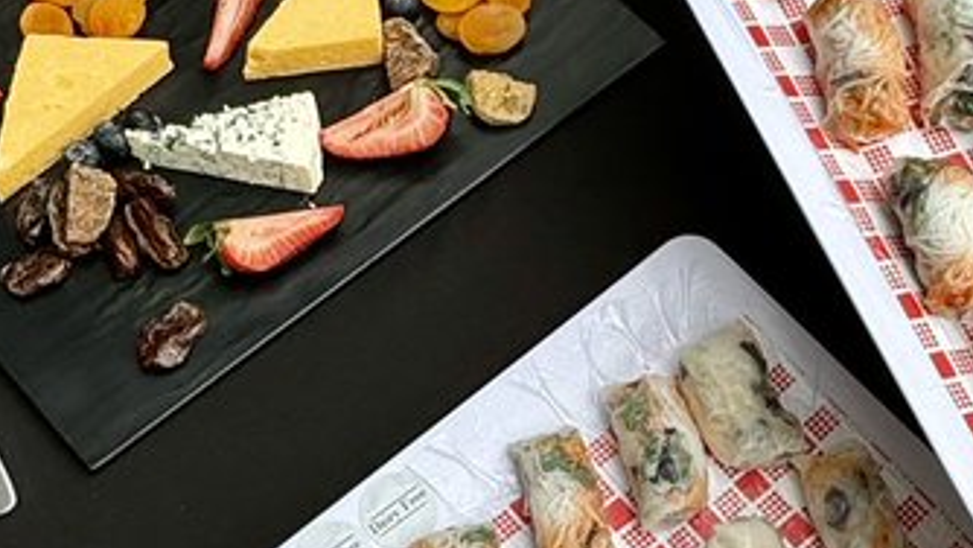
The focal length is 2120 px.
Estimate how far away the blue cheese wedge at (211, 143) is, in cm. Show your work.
Opposite edges: (130, 156), (322, 127)
Actual span ≈ 16.3 cm
Apparent span = sqrt((322 - 130)^2 + (156 - 127)^2) = 194 px
Depth = focal length * actual span / apparent span = 2120 * 16.3 / 194 = 178.1 cm
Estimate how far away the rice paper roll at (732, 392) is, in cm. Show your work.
Opposite edges: (709, 335), (775, 471)
Actual span ≈ 11.7 cm
Apparent span = sqrt((775 - 709)^2 + (471 - 335)^2) = 151 px
Depth = focal length * actual span / apparent span = 2120 * 11.7 / 151 = 164.3 cm
